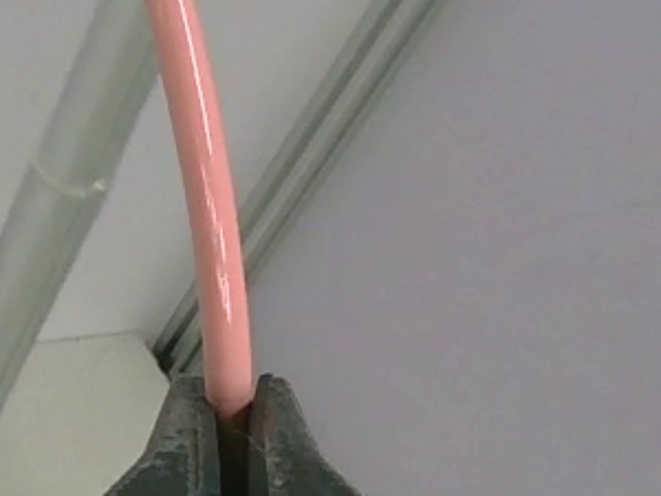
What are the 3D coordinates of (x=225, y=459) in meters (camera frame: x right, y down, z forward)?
(-0.013, 0.025, 0.113)

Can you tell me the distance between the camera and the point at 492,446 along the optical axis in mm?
634

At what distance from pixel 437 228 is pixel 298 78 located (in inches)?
5.64

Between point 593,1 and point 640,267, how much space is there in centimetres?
16.1

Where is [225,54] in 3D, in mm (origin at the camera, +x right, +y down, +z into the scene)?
(-69, -125, 615)

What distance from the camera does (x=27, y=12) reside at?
0.500 metres

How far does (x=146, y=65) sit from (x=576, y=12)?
1.396 ft

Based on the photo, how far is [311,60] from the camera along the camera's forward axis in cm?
67.0

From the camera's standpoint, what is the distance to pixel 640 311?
57.0cm

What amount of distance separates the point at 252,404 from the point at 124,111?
12.7 centimetres

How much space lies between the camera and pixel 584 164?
59.0 centimetres

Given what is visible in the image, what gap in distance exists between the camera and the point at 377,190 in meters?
0.688

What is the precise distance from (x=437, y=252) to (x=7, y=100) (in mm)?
298

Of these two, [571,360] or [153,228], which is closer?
[571,360]

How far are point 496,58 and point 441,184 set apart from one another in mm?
89

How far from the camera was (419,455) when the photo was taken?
67.0 centimetres

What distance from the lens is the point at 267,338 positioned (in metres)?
0.762

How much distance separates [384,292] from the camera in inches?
27.01

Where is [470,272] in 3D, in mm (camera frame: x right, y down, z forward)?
(91, 17, 642)
